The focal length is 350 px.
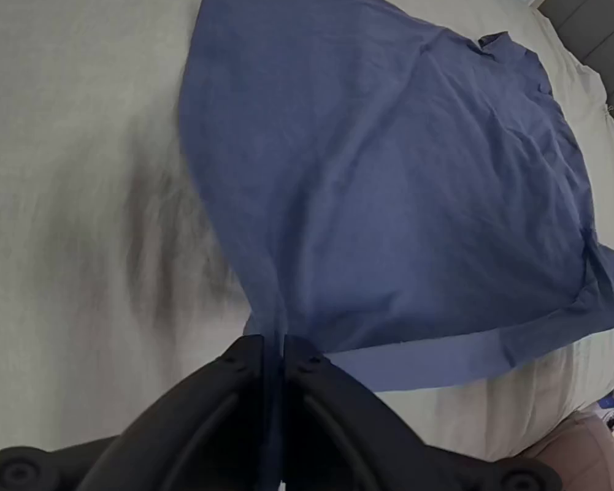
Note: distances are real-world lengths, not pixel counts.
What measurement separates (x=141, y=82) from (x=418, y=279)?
26.7 centimetres

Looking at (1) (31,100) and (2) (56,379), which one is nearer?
(2) (56,379)

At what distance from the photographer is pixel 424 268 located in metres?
0.279

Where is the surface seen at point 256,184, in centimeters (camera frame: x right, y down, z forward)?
(-3.5, -4.3, 23.7)

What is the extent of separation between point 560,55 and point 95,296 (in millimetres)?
1123

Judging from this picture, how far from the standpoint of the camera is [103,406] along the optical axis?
0.534 ft

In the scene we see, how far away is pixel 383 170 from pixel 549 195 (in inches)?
10.60

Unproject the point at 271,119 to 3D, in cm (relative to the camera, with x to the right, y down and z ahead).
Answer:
(-2.7, -9.9, 25.9)

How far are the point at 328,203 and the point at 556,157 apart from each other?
1.346 ft

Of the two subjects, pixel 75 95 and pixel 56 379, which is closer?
pixel 56 379

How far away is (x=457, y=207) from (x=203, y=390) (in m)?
0.298

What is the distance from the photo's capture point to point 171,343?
0.620 ft

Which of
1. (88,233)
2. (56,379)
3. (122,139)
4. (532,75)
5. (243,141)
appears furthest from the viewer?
(532,75)

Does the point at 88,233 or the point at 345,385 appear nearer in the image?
the point at 345,385

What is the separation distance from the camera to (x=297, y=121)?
0.268m

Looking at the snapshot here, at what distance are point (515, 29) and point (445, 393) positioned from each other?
2.775ft

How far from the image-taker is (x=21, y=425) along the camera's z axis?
0.137 metres

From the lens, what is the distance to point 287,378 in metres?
0.087

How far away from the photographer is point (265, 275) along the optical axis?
0.215 m

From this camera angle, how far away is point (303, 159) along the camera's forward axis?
25.8 cm

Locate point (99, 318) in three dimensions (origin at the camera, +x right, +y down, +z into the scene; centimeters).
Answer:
(-11.8, 4.6, 17.5)

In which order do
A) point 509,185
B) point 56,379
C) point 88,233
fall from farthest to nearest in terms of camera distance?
point 509,185
point 88,233
point 56,379

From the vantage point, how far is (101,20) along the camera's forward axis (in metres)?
0.225
